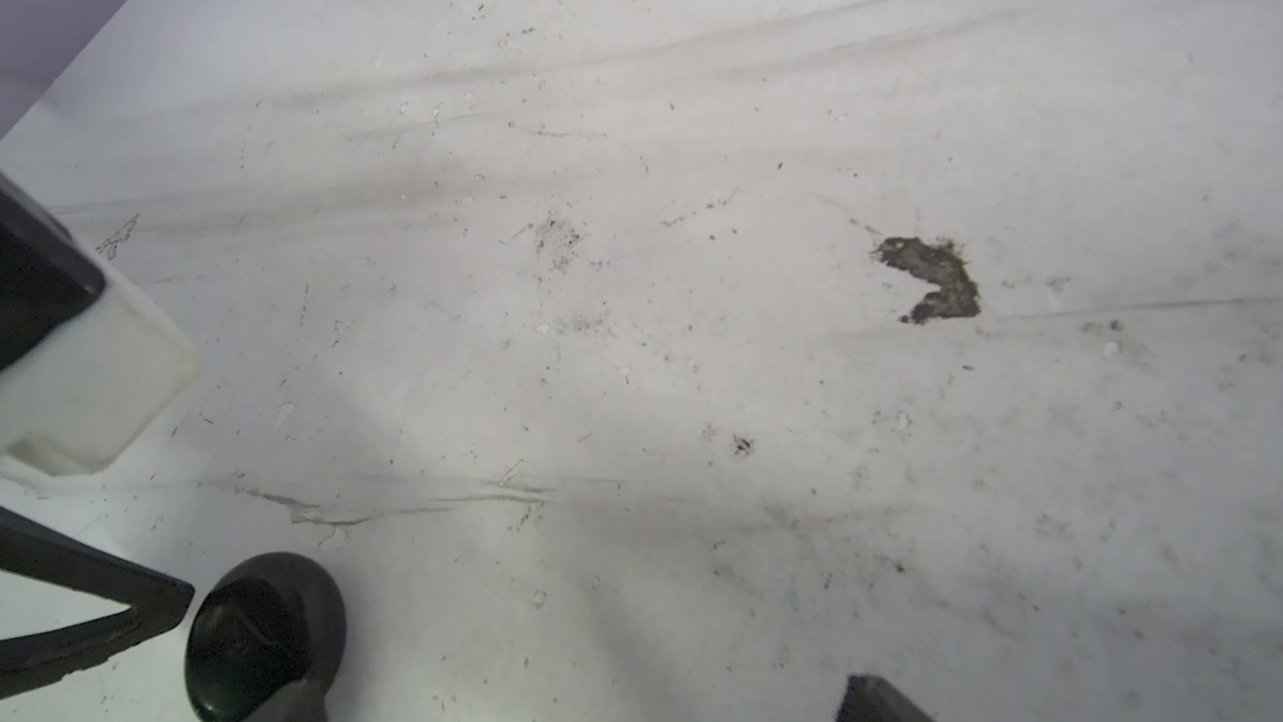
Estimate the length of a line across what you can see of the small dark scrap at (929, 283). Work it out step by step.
Real span: about 2.7 cm
Edge pixels: (910, 237), (945, 319)
Span in the image = sqrt((945 - 910)^2 + (319 - 237)^2) = 89 px
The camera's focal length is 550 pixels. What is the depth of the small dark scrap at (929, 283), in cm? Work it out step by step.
Distance from the camera = focal length * real span / span in the image = 550 * 2.7 / 89 = 16.7 cm
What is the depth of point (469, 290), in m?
0.209
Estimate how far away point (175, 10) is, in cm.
35.8
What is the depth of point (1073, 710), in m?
0.122
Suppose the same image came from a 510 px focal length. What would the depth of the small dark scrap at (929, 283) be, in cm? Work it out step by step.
Distance from the camera = focal length * real span / span in the image = 510 * 2.7 / 89 = 15.5 cm
